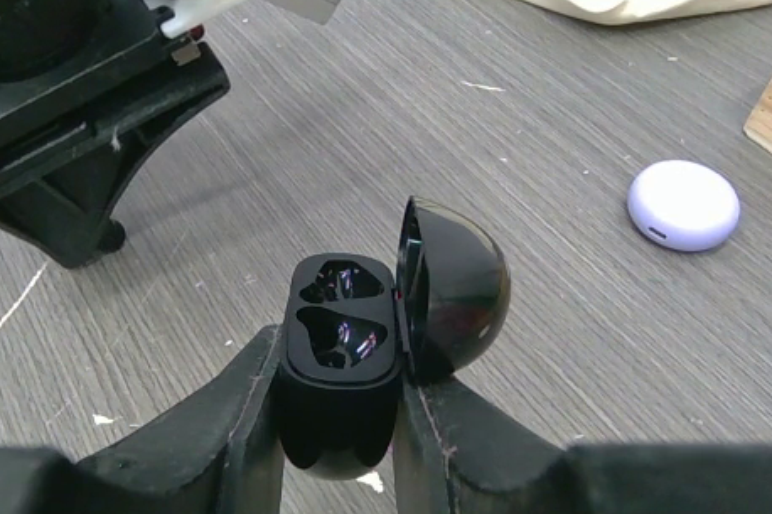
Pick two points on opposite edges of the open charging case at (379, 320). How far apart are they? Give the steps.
True span ≈ 5.0 cm
Edges: (278, 427), (474, 222)
Span in pixels = √((474 - 278)² + (427 - 222)²) = 284 px
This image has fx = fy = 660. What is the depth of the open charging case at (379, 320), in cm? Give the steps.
Distance from the camera = focal length · true span / span in pixels = 660 · 5.0 / 284 = 11.6 cm
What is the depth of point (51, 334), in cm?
28.0
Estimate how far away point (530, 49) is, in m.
0.404
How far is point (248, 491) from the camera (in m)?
0.087
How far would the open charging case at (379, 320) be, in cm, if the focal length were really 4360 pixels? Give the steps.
Distance from the camera = focal length · true span / span in pixels = 4360 · 5.0 / 284 = 76.8 cm
